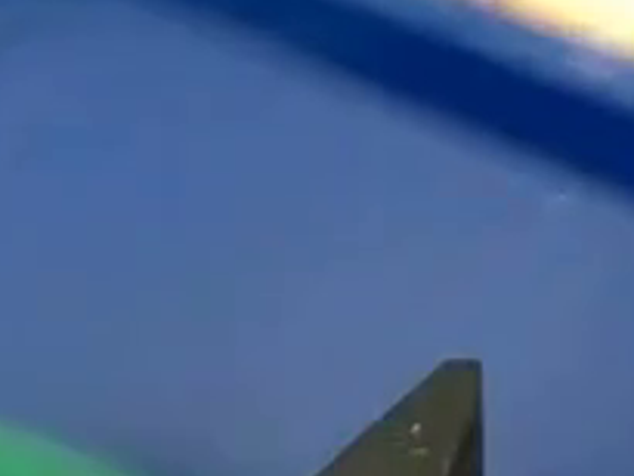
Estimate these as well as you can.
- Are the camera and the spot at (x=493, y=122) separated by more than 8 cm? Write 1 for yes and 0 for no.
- 1
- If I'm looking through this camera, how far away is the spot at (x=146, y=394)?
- 0.212 m
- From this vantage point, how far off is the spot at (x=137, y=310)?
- 0.218 m
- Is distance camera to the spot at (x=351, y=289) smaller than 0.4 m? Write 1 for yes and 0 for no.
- 1
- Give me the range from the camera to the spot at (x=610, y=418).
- 0.184 m
